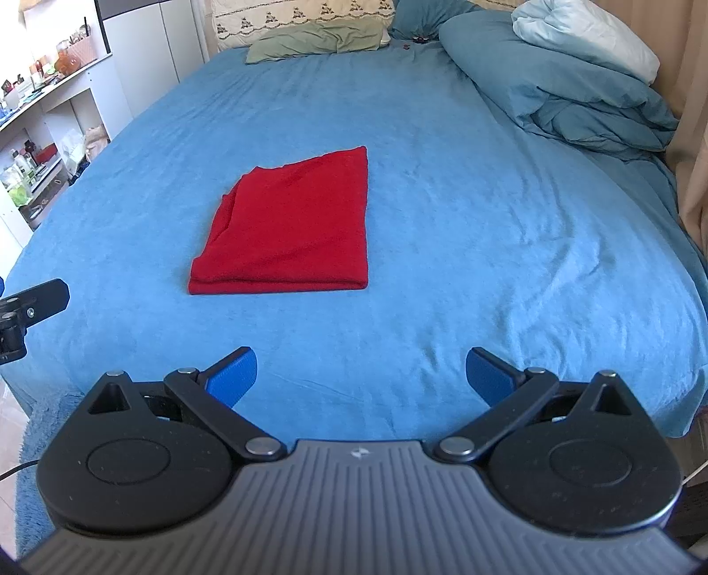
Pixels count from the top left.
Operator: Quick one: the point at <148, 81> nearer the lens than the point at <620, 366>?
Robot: Nope.
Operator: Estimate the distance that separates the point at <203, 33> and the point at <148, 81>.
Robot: 704 mm.
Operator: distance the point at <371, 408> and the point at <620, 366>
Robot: 283 mm.
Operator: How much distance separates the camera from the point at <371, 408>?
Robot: 291 mm.
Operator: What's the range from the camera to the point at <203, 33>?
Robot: 1410 mm.
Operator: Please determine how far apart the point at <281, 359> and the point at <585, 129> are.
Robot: 776 mm.
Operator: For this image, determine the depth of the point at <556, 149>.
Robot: 582 mm.
